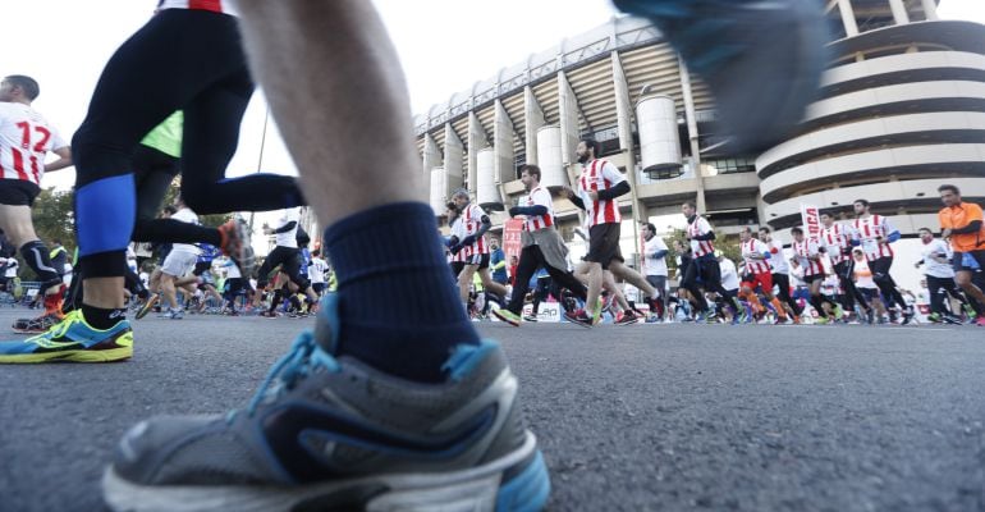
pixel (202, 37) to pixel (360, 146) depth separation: 861 millimetres
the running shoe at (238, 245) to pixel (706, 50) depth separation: 1036 millimetres
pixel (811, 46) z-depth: 1152 millimetres
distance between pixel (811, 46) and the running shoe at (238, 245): 2020 millimetres
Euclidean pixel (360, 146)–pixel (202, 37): 1301 millimetres
